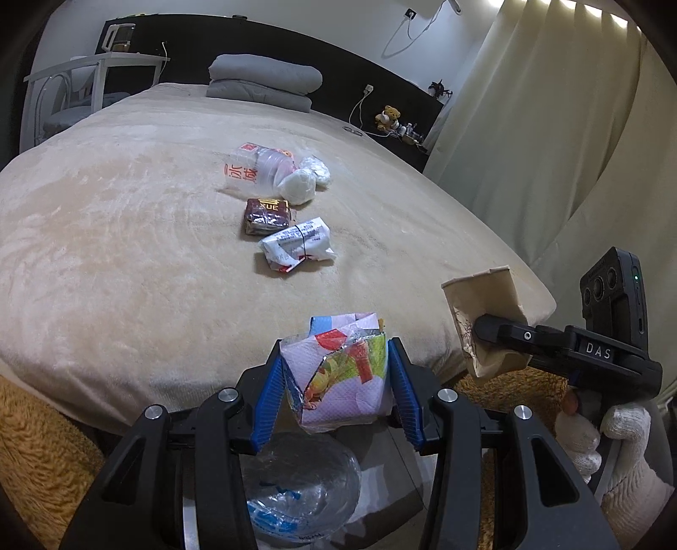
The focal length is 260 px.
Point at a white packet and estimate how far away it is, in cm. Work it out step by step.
Position in the image: (296, 246)
Opposite edges: (264, 255), (330, 237)
Size in pixels = √((330 - 264)² + (255 - 237)²) = 68 px
Real size ≈ 7.1 cm
Depth = focal length · real size / size in pixels = 260 · 7.1 / 68 = 27.1 cm
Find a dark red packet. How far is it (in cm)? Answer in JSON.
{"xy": [267, 216], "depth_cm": 27.2}
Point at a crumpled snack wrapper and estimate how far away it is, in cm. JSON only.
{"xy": [339, 381], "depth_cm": 10.3}
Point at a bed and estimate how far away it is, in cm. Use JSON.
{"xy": [127, 254], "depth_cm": 18.4}
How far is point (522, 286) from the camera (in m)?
0.559
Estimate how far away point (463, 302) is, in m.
0.172
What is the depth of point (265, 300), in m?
0.228
